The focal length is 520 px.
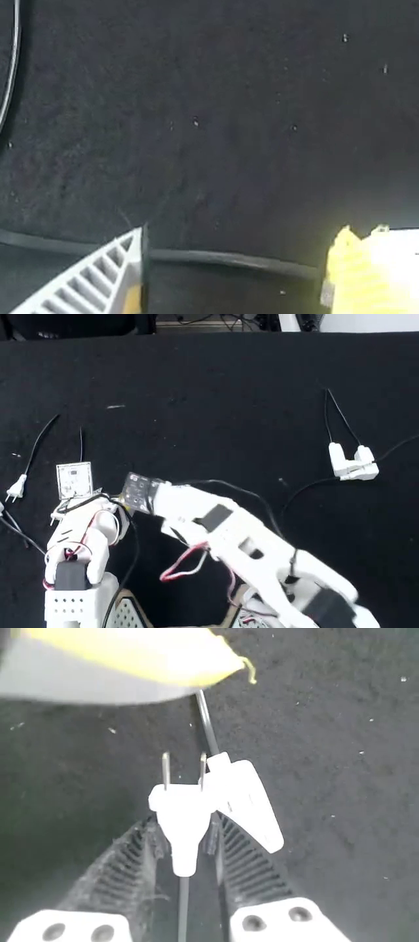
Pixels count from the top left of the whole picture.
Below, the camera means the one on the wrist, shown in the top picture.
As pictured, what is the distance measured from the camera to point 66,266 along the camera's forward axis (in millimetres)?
181

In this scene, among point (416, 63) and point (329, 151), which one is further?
point (416, 63)

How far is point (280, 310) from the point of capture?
0.18 meters

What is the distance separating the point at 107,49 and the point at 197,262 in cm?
10.1

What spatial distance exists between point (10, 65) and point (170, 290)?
0.373 feet

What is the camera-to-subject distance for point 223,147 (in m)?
0.21

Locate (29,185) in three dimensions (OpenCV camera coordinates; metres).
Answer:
(-0.068, 0.011, 0.193)

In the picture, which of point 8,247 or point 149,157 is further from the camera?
point 149,157

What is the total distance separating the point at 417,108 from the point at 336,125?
39 mm

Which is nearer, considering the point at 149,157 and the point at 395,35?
the point at 149,157

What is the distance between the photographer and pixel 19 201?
0.19 m

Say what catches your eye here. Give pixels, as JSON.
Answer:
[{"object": "black cable", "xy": [217, 260]}]

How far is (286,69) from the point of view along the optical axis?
23.2cm

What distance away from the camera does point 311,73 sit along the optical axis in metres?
0.23

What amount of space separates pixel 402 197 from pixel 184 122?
9.3 centimetres

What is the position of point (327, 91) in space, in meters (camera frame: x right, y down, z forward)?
(0.052, -0.029, 0.230)

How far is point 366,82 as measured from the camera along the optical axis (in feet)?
0.77

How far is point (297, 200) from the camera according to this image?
0.20 metres
